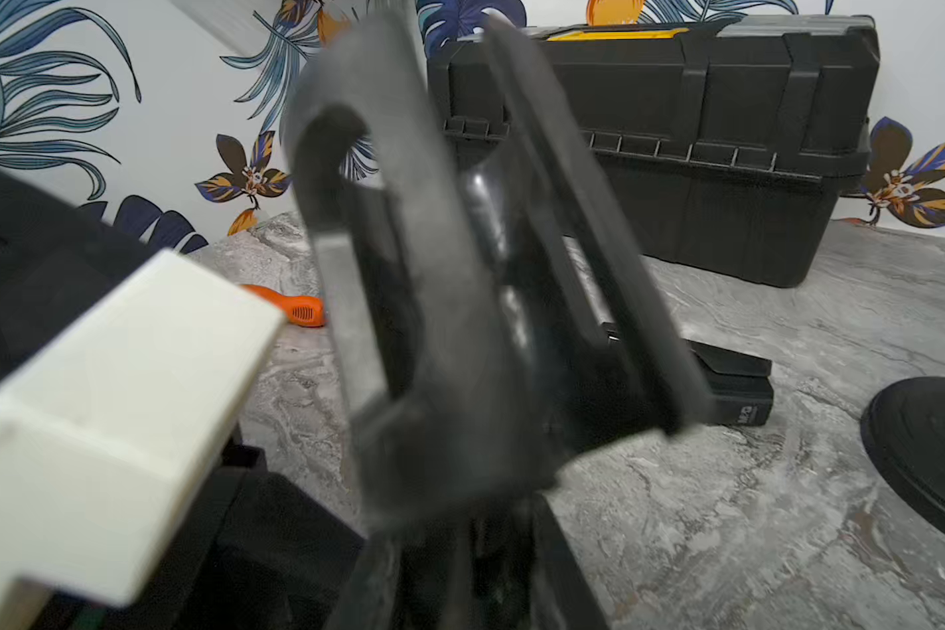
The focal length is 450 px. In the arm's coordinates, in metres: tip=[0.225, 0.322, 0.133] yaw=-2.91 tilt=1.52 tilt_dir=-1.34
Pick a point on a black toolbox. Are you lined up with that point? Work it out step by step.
Black toolbox: pixel (717, 111)
Going straight down, the gripper lands at: (472, 525)
Gap right in the picture ≈ 0.195 m
Gap up in the picture ≈ 0.308 m
Picture right, in the arm's axes = (cos(yaw), sin(yaw)) = (cos(-2.91), sin(-2.91)) = (-0.973, -0.230)
Picture up, in the arm's axes = (-sin(yaw), cos(yaw)) = (0.230, -0.973)
Move = gap right × picture right + gap up × picture up = 0.195 × (-0.973, -0.230) + 0.308 × (0.230, -0.973) = (-0.119, -0.345) m
New position = tip + move = (0.225, 0.322) + (-0.119, -0.345) = (0.106, -0.023) m
Distance to move = √((-0.119)² + (-0.345)²) = 0.365 m
Lined up (within 0.02 m)? 0.365 ≥ 0.02, so no
